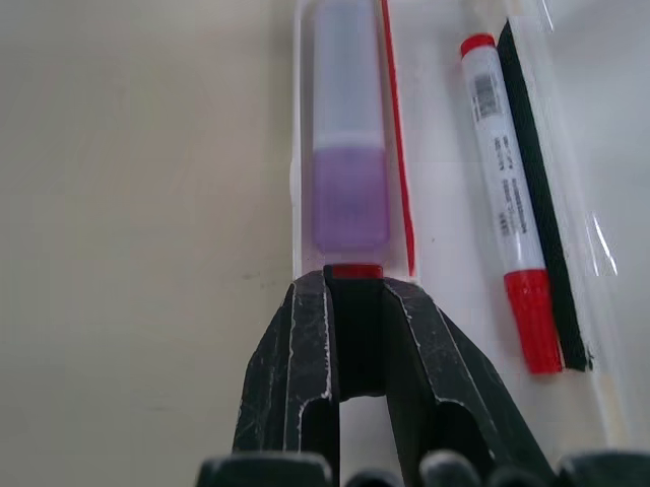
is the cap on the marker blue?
no, the marker's cap is red.
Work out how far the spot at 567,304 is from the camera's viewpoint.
Roughly 0.126 m
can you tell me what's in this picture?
a dark gripper is reaching over a pale surface towards a white tray-like container holding a clear and purple plastic item, with a marker and a dark strip lying to the right.
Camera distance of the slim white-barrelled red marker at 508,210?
Roughly 0.142 m
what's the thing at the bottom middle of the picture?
it's the robot's own black gripper, with scuffed fingers.
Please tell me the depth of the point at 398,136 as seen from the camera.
Roughly 0.155 m
